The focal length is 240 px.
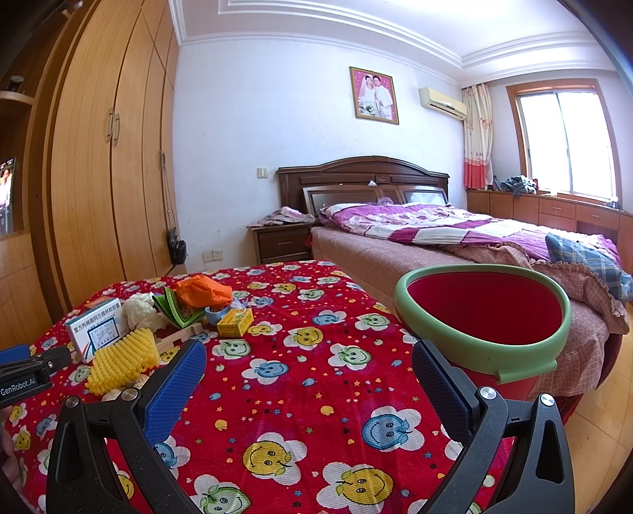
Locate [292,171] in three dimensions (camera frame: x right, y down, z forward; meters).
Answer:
(-0.159, -0.857, 2.012)

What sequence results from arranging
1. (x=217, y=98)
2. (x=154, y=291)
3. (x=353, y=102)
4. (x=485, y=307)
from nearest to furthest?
(x=485, y=307) < (x=154, y=291) < (x=217, y=98) < (x=353, y=102)

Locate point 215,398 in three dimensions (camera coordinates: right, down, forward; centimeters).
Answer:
(-7.1, 9.6, 15.5)

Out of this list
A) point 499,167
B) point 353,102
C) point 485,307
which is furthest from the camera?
point 499,167

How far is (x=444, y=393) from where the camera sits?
7.0 centimetres

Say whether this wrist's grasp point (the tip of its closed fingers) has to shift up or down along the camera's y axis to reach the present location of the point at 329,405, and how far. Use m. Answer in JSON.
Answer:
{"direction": "down", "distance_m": 0.056}

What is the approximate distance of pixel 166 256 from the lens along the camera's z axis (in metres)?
1.377

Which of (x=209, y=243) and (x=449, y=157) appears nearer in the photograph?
(x=209, y=243)

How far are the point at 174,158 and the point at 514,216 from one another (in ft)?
11.888

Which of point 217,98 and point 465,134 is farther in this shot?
point 465,134

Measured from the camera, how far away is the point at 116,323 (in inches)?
8.84

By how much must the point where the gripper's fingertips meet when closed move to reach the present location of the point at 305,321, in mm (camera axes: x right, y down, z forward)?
(-7, 21, 141)

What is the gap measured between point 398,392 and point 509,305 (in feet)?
0.992

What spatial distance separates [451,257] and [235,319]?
2.922 feet

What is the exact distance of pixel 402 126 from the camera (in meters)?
2.268

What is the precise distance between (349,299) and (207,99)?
2.236 m

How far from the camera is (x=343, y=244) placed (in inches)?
53.89

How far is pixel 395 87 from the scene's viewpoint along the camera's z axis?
2120 mm

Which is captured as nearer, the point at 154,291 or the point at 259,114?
the point at 154,291

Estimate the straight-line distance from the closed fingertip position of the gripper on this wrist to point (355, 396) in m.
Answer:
0.066

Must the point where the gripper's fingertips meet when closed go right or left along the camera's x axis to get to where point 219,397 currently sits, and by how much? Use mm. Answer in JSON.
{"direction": "left", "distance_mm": 70}

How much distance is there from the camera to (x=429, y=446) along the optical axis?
0.102 metres

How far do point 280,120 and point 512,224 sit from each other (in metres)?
2.116

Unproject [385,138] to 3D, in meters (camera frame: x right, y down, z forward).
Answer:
(0.796, -1.401, 2.242)

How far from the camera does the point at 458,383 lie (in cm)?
6.7

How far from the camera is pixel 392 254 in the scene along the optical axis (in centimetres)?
101.6

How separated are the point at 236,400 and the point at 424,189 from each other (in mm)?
2866
